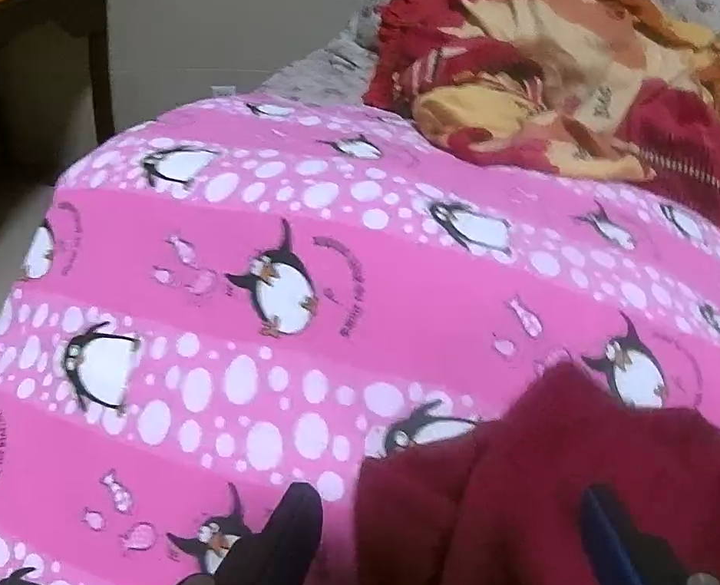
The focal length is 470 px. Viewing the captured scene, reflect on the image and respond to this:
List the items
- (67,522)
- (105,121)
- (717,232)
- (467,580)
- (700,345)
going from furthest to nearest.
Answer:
(105,121)
(717,232)
(700,345)
(67,522)
(467,580)

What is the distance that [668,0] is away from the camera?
57.8 cm

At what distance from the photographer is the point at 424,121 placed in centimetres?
40.1

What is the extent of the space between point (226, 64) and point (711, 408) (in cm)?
140.7

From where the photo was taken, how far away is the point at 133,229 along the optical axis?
10.35 inches

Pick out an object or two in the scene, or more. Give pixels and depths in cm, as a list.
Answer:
- bed (382,282): 23.5 cm

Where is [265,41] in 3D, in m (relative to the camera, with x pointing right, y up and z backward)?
(-0.289, 0.700, -1.168)

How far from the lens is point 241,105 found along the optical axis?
1.286 ft

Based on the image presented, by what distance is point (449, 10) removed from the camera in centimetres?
54.5

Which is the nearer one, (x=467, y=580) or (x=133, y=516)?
(x=467, y=580)

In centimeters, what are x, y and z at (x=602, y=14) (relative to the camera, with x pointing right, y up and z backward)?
(29.8, 39.6, -50.0)

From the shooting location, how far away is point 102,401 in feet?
0.735

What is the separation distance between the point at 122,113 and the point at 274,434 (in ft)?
5.334

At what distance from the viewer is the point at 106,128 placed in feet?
4.769

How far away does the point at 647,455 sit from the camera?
0.567ft

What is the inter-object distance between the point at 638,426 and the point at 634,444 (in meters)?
0.012

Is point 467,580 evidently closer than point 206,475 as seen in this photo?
Yes

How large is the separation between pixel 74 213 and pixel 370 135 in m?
0.224
